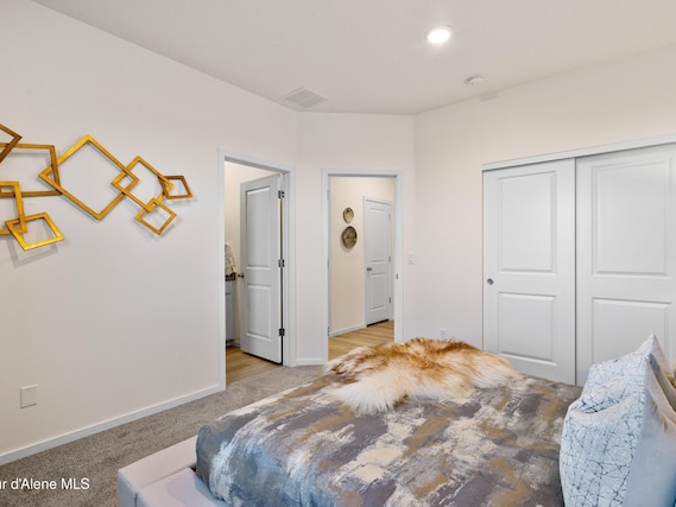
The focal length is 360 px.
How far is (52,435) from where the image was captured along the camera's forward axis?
2.23m

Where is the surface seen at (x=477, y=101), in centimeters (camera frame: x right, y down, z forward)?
(136, -148, 347)

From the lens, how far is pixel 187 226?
2.94 metres

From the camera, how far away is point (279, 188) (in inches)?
149

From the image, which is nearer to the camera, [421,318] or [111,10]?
[111,10]

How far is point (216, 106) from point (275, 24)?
102 cm

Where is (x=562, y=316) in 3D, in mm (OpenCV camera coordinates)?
(1935, 541, 3048)

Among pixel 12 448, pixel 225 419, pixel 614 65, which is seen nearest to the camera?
pixel 225 419

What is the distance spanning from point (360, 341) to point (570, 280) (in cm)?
269

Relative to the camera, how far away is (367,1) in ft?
7.02

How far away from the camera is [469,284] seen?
11.6ft

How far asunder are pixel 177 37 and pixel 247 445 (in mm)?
2659

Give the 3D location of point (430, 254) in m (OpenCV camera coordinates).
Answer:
(0.99, 0.01, 3.80)

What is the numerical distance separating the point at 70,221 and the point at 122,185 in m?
0.41

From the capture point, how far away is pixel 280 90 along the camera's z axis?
3.34 metres

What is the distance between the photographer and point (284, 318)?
3807 mm

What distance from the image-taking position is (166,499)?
1.21 metres

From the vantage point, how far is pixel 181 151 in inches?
114

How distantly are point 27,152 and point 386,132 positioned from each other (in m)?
3.01

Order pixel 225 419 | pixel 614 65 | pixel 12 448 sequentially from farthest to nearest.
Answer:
pixel 614 65
pixel 12 448
pixel 225 419

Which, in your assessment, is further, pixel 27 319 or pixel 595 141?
pixel 595 141

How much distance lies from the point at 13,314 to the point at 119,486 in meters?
1.40

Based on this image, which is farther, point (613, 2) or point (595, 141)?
point (595, 141)
